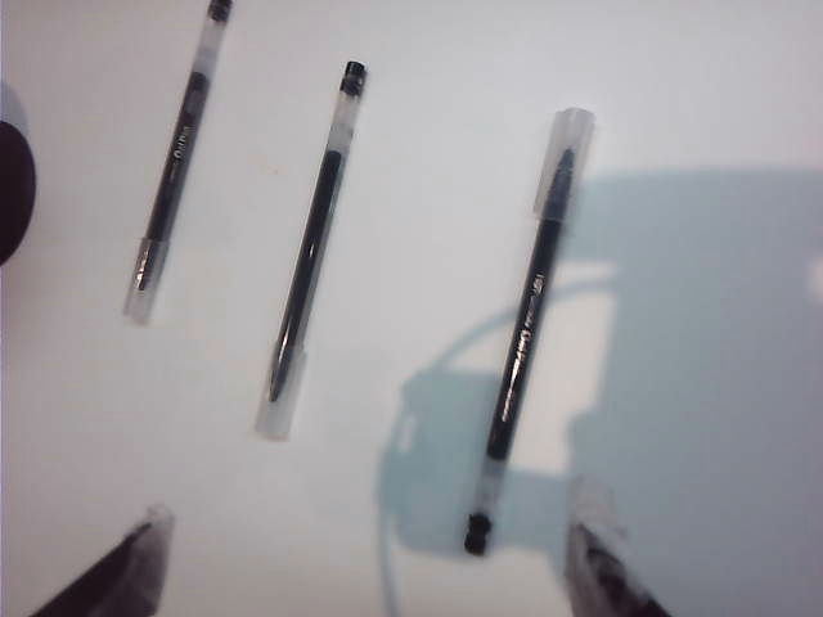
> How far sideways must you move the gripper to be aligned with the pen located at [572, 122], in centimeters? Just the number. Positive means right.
+5.9
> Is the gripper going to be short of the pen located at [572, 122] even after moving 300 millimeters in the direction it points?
No.
